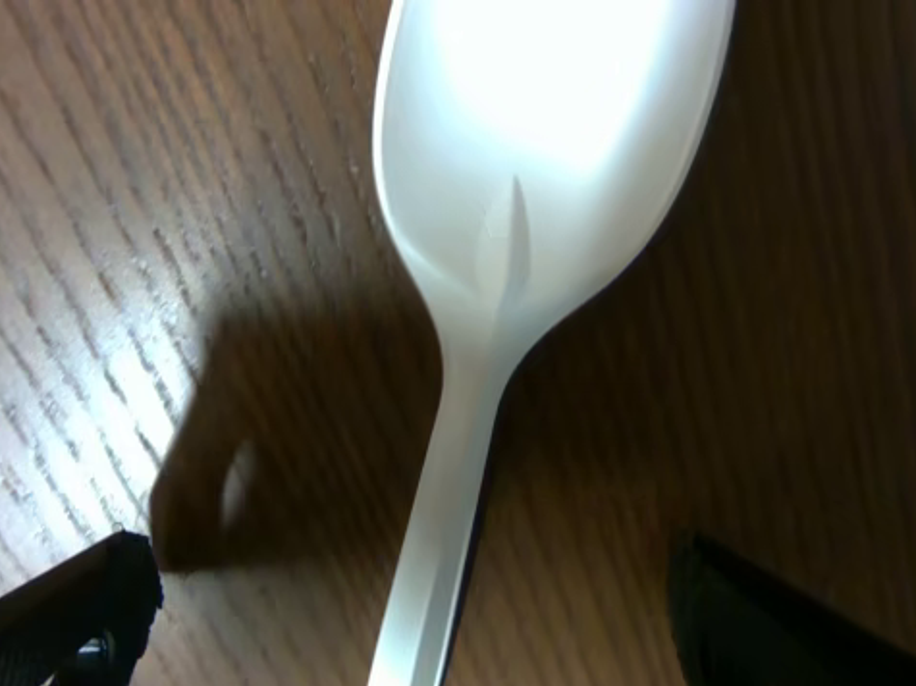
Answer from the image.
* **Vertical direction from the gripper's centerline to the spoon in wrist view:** Up.
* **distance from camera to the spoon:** 80 millimetres.
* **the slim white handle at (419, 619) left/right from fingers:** Right by 4 millimetres.
